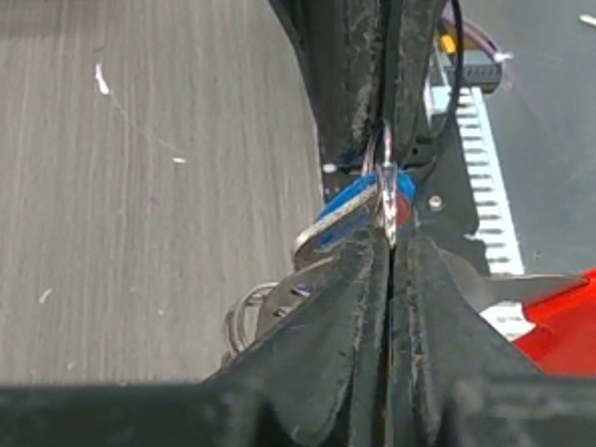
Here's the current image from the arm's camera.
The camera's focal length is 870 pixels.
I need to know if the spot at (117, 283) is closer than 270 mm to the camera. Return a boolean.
False
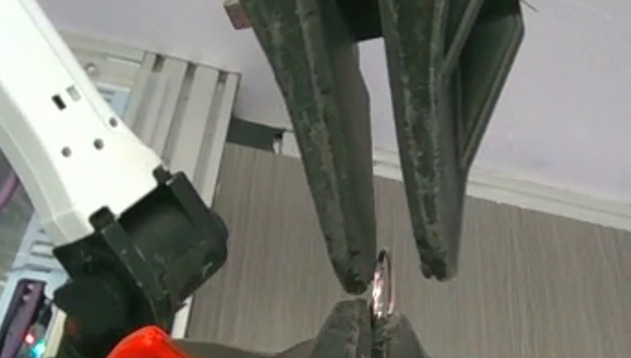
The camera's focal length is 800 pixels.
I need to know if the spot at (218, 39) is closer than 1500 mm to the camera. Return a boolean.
True
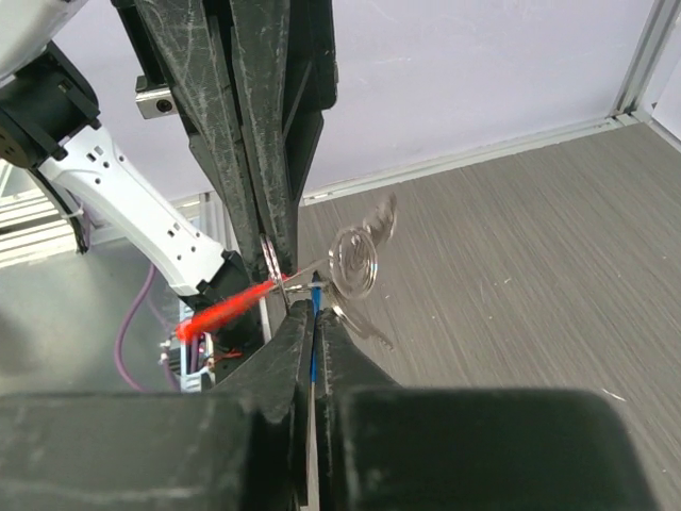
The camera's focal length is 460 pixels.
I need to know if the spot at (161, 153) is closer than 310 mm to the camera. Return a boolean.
False
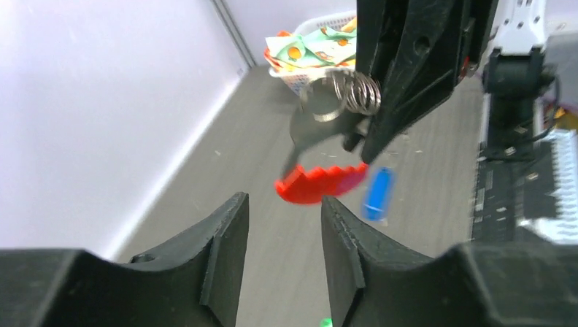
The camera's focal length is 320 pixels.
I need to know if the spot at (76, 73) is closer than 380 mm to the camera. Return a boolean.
False
